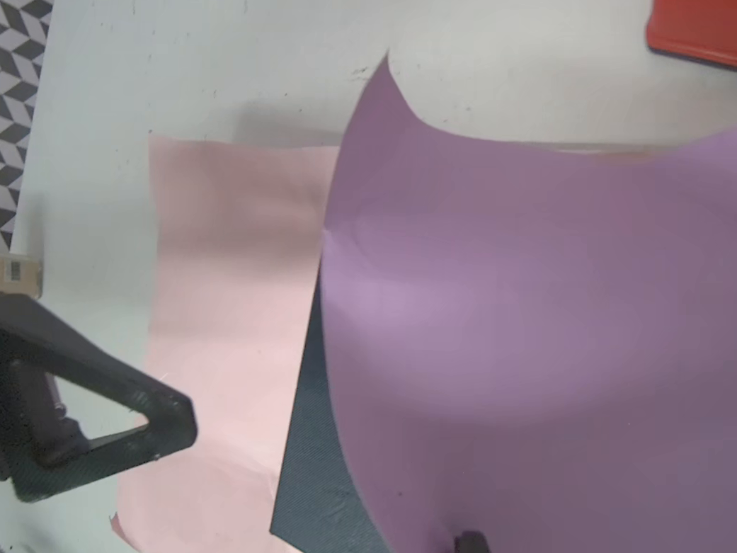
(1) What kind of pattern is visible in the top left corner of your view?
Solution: It is a geometric pattern of dark, grey and white angular shapes.
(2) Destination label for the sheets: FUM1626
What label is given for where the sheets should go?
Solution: The sheets should go to the place labelled FUM1626.
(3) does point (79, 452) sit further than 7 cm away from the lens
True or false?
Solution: true
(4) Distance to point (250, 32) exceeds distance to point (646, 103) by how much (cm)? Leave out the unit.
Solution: 17.8
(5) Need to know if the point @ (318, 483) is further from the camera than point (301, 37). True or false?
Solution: false
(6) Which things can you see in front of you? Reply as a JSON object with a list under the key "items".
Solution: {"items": ["purple sheet", "pink sheet", "dark grey flat piece", "red object", "black gripper finger", "white surface"]}
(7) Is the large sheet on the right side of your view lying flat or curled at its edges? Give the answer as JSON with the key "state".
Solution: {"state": "curled"}
